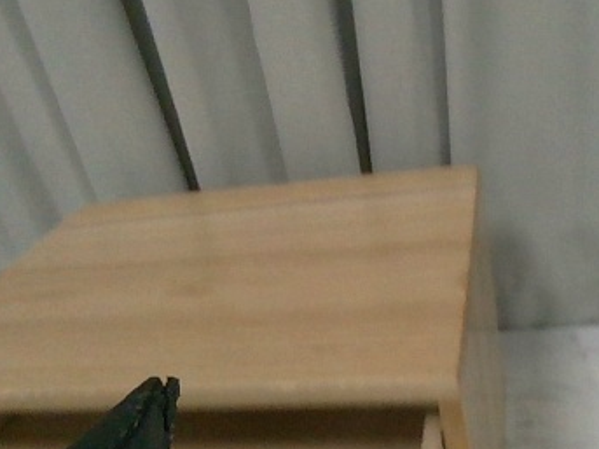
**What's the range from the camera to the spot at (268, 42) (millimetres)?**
555 millimetres

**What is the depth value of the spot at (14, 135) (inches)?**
26.9 inches

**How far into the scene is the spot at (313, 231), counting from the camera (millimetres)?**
475 millimetres

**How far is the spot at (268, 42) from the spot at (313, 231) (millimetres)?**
172 millimetres

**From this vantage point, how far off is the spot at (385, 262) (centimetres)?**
40.9 centimetres

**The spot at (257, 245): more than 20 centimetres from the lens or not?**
yes

